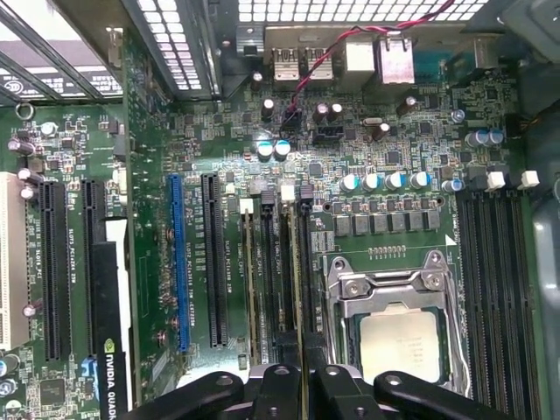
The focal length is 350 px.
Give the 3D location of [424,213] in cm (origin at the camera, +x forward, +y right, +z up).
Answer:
(19.4, 8.2, 0.0)

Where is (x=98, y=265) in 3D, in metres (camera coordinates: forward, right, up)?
(0.115, -0.061, -0.017)

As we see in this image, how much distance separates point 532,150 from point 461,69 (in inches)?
2.55

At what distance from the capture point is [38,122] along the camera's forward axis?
183mm

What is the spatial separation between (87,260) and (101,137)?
6.6 cm

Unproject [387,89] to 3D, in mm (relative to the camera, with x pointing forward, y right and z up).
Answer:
(179, 56, 65)

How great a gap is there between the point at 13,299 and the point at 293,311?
0.137 m

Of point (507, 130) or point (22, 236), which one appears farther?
point (507, 130)

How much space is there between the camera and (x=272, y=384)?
0.106 meters

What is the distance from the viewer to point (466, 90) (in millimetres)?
205

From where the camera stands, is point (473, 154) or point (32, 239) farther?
point (473, 154)

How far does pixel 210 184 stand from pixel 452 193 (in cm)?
13.8

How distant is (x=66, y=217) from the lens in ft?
0.591

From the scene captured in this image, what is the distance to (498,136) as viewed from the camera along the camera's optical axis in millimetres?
196

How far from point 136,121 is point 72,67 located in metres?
0.056

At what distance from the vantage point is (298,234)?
0.611 feet

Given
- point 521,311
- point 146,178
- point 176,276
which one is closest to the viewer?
point 146,178

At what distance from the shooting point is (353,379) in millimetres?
112

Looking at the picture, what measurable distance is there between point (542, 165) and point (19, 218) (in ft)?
0.935

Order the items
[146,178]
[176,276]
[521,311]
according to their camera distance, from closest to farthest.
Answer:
[146,178] < [176,276] < [521,311]

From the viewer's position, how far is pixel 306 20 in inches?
6.28

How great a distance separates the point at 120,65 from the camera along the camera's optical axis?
12.2 cm

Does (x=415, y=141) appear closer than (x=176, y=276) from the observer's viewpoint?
No
